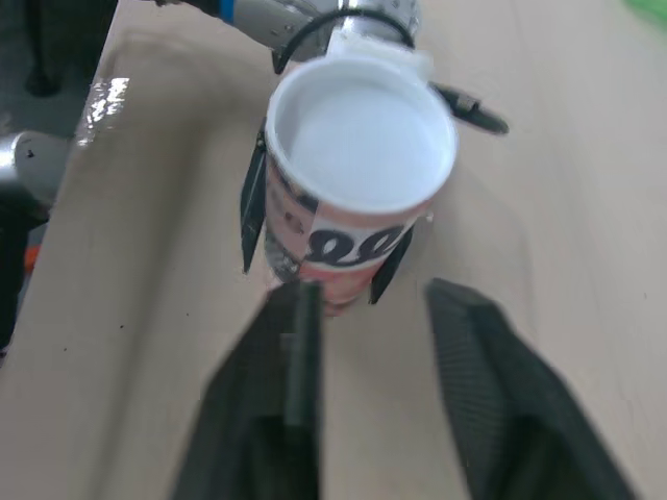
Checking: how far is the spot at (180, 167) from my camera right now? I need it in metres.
about 0.28 metres
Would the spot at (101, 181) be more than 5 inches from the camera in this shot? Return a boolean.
true
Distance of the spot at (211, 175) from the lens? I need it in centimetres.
about 28 centimetres
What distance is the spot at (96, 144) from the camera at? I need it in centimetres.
about 28 centimetres
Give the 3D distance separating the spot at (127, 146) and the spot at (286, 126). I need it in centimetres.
about 19 centimetres
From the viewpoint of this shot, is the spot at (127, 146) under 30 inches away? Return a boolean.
true
